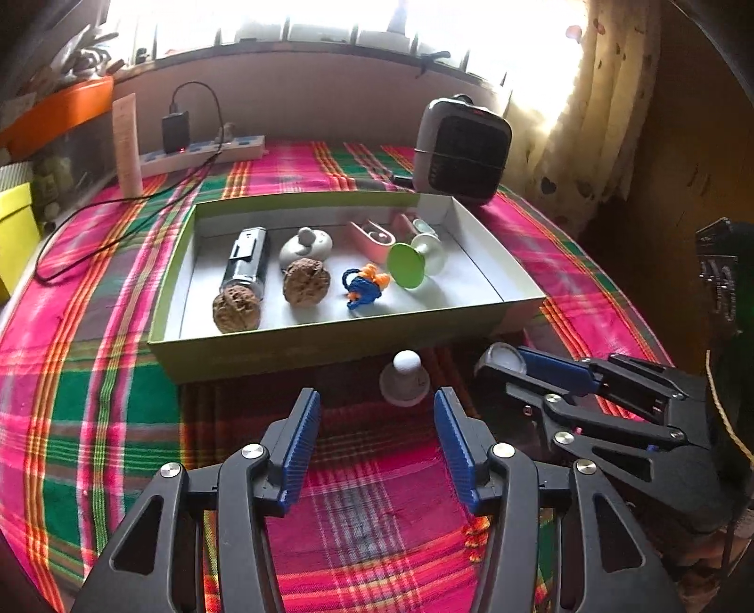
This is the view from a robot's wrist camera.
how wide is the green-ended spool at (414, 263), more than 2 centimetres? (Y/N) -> Y
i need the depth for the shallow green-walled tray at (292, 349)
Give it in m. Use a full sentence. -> In camera coordinates, the shallow green-walled tray at (292, 349) has a depth of 0.138 metres.
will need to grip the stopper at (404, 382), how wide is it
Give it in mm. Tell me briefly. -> In reality, the stopper at (404, 382) is 25 millimetres wide.
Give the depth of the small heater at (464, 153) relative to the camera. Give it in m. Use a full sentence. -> In camera coordinates, the small heater at (464, 153) has a depth of 0.291 metres.
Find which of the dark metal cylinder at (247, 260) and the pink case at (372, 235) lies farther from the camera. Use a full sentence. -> Depth comparison of the dark metal cylinder at (247, 260) and the pink case at (372, 235): the farther is the pink case.
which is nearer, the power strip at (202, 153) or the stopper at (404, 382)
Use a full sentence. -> Checking the power strip at (202, 153) against the stopper at (404, 382), the one with less depth is the stopper.
